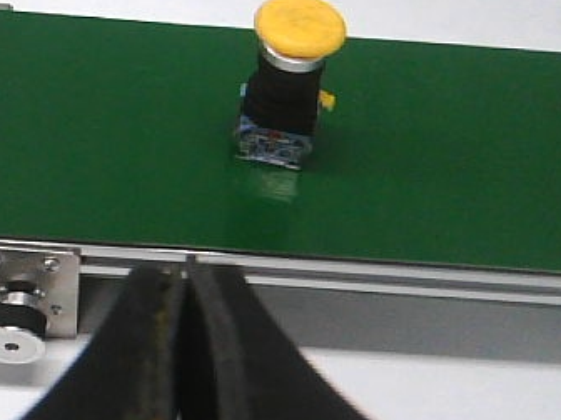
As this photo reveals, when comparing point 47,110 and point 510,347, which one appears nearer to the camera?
point 47,110

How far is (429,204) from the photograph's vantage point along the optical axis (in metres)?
0.379

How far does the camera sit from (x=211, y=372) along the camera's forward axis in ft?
0.297

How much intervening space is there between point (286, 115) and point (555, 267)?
0.131 metres

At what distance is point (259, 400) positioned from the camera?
0.079 meters

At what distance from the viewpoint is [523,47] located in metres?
0.586

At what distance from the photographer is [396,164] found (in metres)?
0.391

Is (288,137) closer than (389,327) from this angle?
Yes

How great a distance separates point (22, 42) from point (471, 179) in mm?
228

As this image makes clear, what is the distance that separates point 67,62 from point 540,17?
0.369m

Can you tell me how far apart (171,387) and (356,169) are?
1.010ft

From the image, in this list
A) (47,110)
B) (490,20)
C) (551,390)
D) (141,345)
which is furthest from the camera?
(490,20)

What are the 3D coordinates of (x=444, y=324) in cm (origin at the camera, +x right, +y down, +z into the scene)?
(8.1, 5.6, 42.9)

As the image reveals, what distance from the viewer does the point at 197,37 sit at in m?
0.423

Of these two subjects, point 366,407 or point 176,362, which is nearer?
point 176,362

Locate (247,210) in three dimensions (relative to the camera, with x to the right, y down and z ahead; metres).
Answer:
(-0.014, 0.000, 0.357)

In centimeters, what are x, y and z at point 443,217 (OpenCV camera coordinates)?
(7.1, 0.3, 37.6)

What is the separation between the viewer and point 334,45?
0.325 metres

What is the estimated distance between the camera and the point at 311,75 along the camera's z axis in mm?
338

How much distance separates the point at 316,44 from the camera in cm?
32.1

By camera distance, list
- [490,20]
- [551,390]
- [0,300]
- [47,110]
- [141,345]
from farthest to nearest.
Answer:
[490,20], [551,390], [47,110], [0,300], [141,345]

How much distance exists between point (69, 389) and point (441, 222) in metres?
0.306
